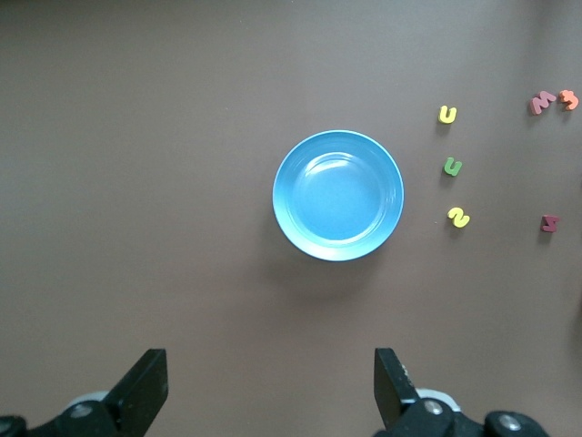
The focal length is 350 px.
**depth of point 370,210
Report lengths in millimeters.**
approximately 550 mm

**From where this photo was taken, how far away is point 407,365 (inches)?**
approximately 22.9 in

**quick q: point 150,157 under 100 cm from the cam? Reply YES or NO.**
YES

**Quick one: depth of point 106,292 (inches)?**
approximately 22.8 in

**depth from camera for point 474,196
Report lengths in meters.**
approximately 0.552 m

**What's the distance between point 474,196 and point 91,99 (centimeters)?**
approximately 62.0 cm

